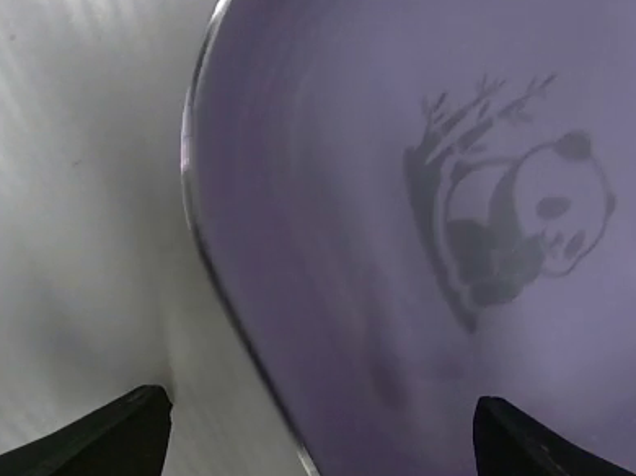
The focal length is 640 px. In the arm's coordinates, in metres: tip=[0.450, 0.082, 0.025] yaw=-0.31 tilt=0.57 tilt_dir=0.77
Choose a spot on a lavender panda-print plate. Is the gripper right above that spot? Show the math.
Lavender panda-print plate: pixel (547, 173)
Going straight down, the gripper lands at: (307, 389)
Error right in the image ≈ 0.058 m
Error up in the image ≈ 0.050 m
Image right, in the arm's axes = (cos(yaw), sin(yaw)) = (cos(-0.31), sin(-0.31)) = (0.952, -0.305)
Image up, in the arm's axes = (-sin(yaw), cos(yaw)) = (0.305, 0.952)
Move = error right × image right + error up × image up = 0.058 × (0.952, -0.305) + 0.050 × (0.305, 0.952) = (0.070, 0.030) m
Target = tip + move = (0.450, 0.082) + (0.070, 0.030) = (0.520, 0.112) m
Distance to move = √(0.070² + 0.030²) = 0.076 m
Lined up (within 0.02 m)? 0.076 ≥ 0.02, so no
